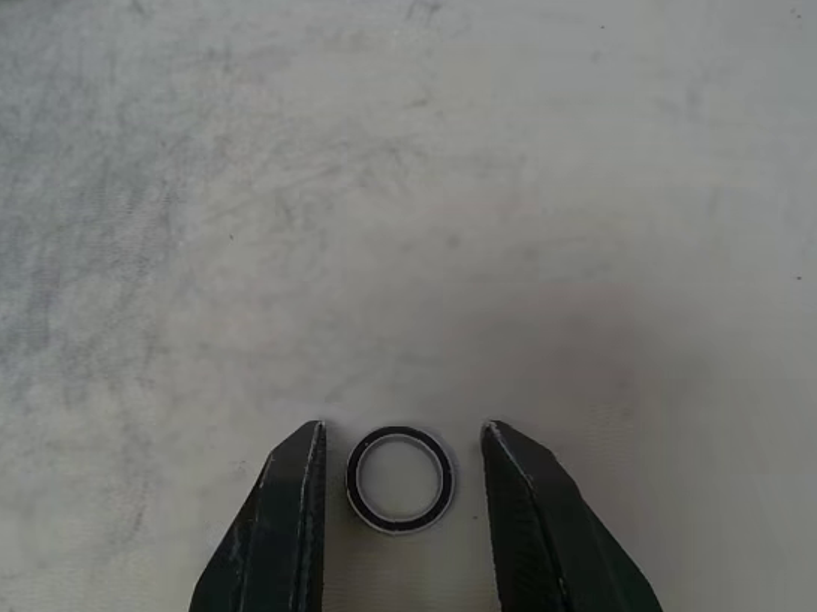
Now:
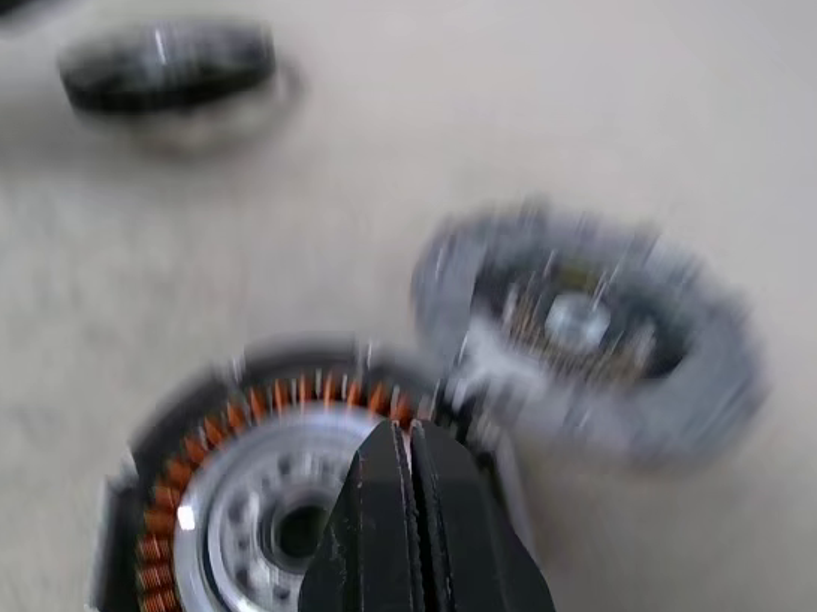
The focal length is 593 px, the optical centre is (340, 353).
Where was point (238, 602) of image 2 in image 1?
out of view
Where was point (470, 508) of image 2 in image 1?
on the gripper
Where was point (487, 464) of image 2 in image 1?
on the gripper
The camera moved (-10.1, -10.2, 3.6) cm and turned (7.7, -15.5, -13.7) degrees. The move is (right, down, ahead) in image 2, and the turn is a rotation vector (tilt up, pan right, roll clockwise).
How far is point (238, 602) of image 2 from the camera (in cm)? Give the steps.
In image 1: out of view, so can't triangulate
Depth: about 11.0 cm
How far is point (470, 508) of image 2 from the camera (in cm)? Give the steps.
In image 1: it moves with the camera, so can't triangulate
Depth: about 7.2 cm
